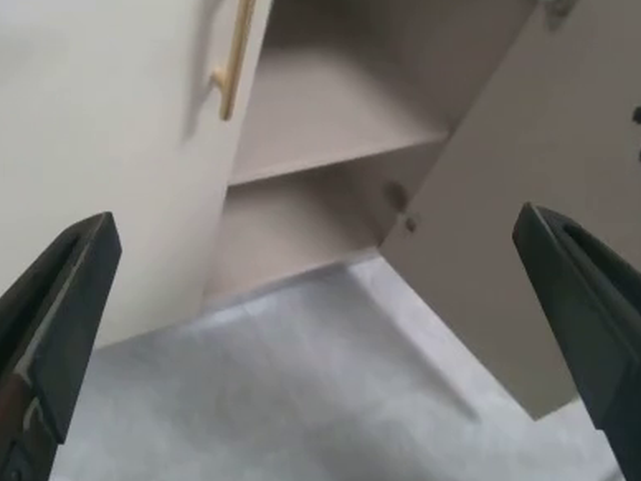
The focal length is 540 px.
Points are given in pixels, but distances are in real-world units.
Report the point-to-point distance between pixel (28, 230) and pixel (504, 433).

907 millimeters

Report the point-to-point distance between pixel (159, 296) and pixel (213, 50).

415 millimeters

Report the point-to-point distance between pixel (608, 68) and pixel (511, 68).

120 millimeters

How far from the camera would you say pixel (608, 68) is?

635 millimeters

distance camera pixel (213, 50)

425 millimeters

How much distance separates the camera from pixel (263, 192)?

1013 millimeters

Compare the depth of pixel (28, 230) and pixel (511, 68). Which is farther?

pixel (511, 68)

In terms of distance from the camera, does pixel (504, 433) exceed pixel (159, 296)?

yes

